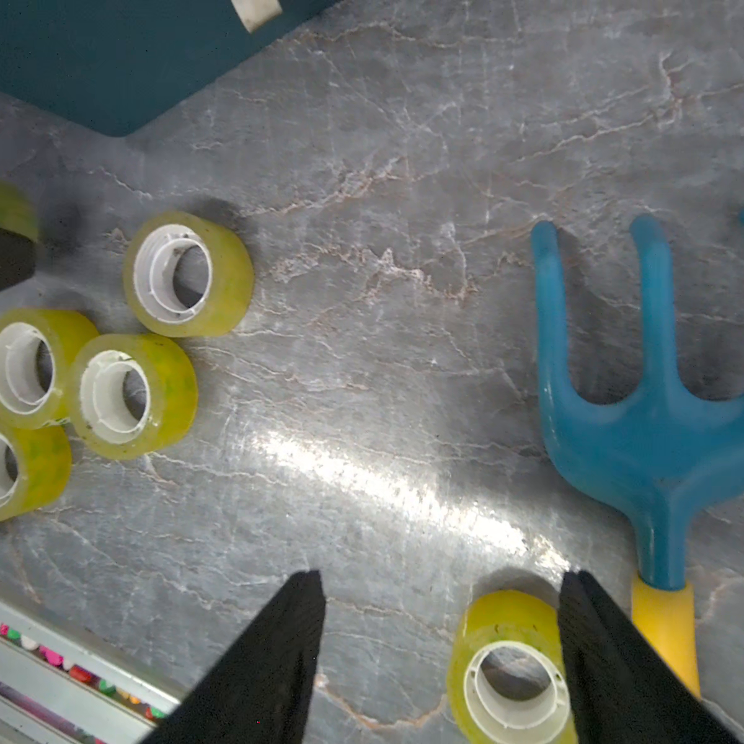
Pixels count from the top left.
Need depth of the white plastic core at pixel (x=167, y=243) from the camera.
[A] 69.2 cm [B] 16.5 cm [C] 33.8 cm
-> B
do i go right to grab the yellow-green roll at pixel (x=121, y=435)?
[A] Yes [B] No
-> B
Which way should I jog the tool to line it up with the white plastic core at pixel (x=167, y=243), left or right?
[A] right [B] left
-> B
Up or down, in the image from the gripper's camera, to point the fingers at the white plastic core at pixel (x=167, y=243)?
[A] down [B] up
-> B
Robot, how far forward along the tool axis is the yellow-green roll at pixel (x=121, y=435) from your fingertips?
[A] 0.7 cm [B] 1.6 cm [C] 3.5 cm [D] 7.6 cm
-> D
